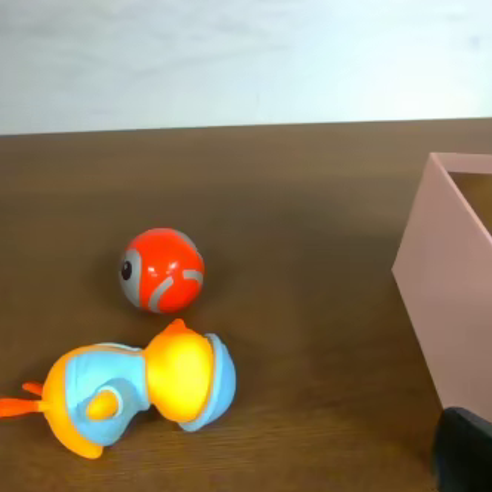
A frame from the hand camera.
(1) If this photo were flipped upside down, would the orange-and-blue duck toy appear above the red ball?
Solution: yes
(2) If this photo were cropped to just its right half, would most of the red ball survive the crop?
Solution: no
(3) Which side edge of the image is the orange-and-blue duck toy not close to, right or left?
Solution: right
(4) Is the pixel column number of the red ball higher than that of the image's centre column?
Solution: no
